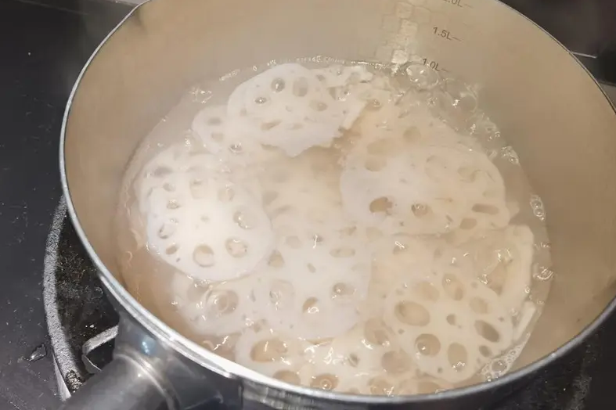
Tell me if the sliced lotus root with holes near x=420, y=187 is farther away than the pot rim.
(A) Yes
(B) No
Answer: (A)
What's the straight distance from the sliced lotus root with holes near x=420, y=187 over to the pot rim near x=318, y=393?
(A) 10.1 inches
(B) 3.2 inches
(C) 5.7 inches
Answer: (C)
Please report the distance between the lens and the surface at x=547, y=235.
(A) 7.4 inches
(B) 14.9 inches
Answer: (B)
please estimate depth for the surface at x=527, y=92
(A) 24.3 inches
(B) 15.3 inches
(C) 38.6 inches
Answer: (B)
